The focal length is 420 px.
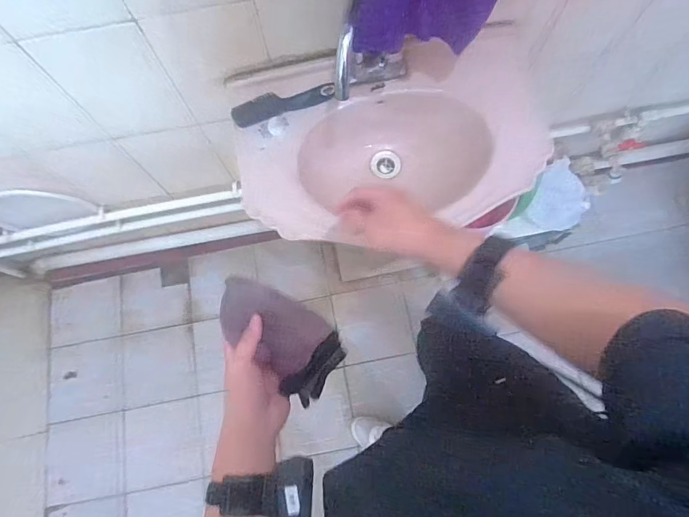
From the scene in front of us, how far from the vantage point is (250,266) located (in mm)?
1439

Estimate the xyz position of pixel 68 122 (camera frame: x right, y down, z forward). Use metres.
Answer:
(-0.613, -0.300, 0.936)

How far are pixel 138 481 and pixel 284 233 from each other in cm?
99.2

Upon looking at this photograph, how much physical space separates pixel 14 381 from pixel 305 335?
59.13 inches

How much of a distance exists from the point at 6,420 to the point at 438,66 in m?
1.737

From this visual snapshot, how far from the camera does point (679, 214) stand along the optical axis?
1429 mm

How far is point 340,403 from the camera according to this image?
1.297 meters

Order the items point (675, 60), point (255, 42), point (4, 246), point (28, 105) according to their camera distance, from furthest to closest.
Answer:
1. point (4, 246)
2. point (675, 60)
3. point (28, 105)
4. point (255, 42)

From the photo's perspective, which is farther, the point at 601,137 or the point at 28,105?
the point at 601,137

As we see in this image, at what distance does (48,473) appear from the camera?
1243 millimetres

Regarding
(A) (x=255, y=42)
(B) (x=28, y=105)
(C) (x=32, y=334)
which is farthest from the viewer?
(C) (x=32, y=334)

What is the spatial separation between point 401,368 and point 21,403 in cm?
131.7

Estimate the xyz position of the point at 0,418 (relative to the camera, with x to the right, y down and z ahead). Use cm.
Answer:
(-116.0, 54.1, 142.4)

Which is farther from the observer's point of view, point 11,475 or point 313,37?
point 11,475

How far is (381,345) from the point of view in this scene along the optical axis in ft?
4.724

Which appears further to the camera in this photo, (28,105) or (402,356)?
(402,356)

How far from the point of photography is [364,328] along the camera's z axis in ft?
4.735

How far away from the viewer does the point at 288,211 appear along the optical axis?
0.822 m

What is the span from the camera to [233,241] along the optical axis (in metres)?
1.418

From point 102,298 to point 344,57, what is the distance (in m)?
1.241

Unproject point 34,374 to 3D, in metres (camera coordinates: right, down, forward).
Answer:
(-1.091, 0.407, 1.485)

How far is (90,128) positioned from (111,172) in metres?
0.166

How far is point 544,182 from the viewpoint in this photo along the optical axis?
118.2cm
